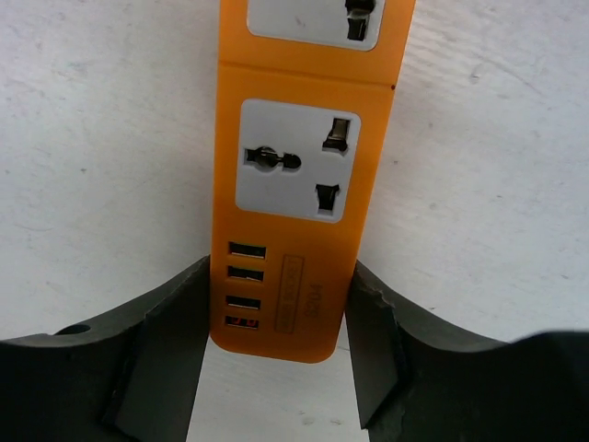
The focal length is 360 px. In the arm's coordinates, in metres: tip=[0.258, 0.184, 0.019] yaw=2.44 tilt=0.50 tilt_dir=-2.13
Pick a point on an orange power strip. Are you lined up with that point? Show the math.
Orange power strip: at (309, 73)
Going straight down, the gripper lands at: (279, 266)
Offset right in the picture ≈ 0.013 m
Offset up in the picture ≈ 0.073 m
Picture right, in the arm's axes = (cos(yaw), sin(yaw)) = (cos(2.44), sin(2.44)) = (-0.764, 0.645)
Picture up, in the arm's axes = (-sin(yaw), cos(yaw)) = (-0.645, -0.764)
Move = offset right * picture right + offset up * picture up = 0.013 * (-0.764, 0.645) + 0.073 * (-0.645, -0.764) = (-0.057, -0.047) m
New position = tip + move = (0.258, 0.184) + (-0.057, -0.047) = (0.201, 0.137) m
Length of the move = sqrt((-0.057)^2 + (-0.047)^2) = 0.074 m
Lined up (within 0.02 m)? 0.074 >= 0.02, so no
